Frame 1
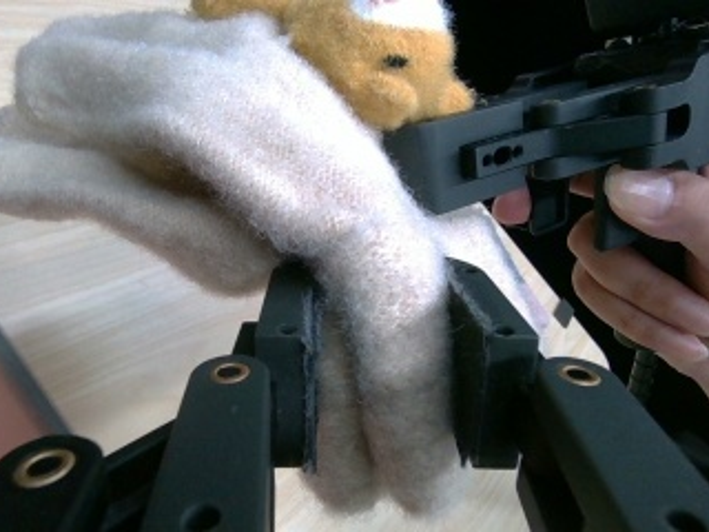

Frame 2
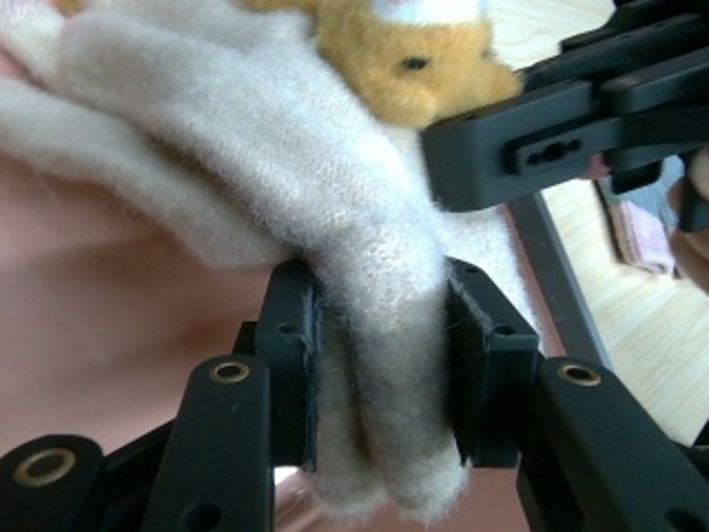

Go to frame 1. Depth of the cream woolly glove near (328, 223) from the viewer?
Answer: Around 4.3 in
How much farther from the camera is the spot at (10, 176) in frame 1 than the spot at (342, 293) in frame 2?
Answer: 0.9 in
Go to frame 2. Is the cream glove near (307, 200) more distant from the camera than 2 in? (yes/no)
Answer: Yes
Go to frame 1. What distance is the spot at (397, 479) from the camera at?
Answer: Around 3.5 in
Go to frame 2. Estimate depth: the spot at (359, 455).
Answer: Around 3.5 in
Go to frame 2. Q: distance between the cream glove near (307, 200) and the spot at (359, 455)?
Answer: Around 1.9 in
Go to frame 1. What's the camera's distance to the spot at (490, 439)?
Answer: Around 3.0 in
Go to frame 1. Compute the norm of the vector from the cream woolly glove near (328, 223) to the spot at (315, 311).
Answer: Around 0.9 in
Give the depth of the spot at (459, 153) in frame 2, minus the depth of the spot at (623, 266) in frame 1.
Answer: -2.4 in
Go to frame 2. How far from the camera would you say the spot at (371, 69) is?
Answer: Around 4.6 in
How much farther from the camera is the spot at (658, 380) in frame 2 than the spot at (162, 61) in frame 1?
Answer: 11.2 in
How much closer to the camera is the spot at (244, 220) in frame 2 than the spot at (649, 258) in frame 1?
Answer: 3.3 in
